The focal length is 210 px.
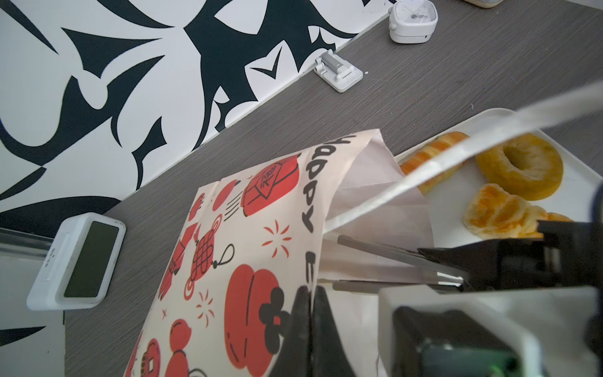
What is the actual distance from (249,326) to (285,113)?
409mm

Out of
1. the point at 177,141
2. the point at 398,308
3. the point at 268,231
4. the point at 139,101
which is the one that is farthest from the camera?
the point at 177,141

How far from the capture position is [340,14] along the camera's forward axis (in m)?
0.50

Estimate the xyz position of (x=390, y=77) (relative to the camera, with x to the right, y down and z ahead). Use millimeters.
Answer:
(171, -202, 441)

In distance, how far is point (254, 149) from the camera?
434 millimetres

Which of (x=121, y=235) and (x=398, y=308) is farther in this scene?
(x=121, y=235)

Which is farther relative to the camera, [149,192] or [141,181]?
[141,181]

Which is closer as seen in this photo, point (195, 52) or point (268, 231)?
point (268, 231)

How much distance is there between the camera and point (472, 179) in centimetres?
31.5

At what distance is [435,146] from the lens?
0.32 metres

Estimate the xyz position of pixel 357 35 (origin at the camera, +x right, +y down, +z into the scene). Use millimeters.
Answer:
(128, -357, 553)

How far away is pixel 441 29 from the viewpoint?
472mm

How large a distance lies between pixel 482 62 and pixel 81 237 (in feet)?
2.51

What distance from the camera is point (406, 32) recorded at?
445 mm

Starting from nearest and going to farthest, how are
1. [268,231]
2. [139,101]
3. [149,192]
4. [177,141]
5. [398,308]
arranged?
1. [398,308]
2. [268,231]
3. [139,101]
4. [149,192]
5. [177,141]

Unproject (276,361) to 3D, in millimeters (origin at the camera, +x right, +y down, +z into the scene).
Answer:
(-10, 49, 61)

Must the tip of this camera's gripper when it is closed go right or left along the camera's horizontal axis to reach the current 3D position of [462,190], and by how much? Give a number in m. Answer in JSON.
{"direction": "right", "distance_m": 0.228}

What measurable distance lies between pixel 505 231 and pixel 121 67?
1.945 ft

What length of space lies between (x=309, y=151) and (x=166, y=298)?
168mm

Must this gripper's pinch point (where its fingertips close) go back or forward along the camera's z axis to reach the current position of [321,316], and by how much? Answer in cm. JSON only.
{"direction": "back", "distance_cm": 1.9}

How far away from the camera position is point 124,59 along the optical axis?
1.116 ft

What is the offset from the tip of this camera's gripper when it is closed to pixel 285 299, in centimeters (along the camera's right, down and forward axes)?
(-1.0, 0.2, 0.5)

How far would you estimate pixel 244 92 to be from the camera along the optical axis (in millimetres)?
485

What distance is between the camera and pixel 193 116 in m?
0.46

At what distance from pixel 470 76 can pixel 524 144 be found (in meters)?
0.18

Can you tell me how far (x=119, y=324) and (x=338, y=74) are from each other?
566mm

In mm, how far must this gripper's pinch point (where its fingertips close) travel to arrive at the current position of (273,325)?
22
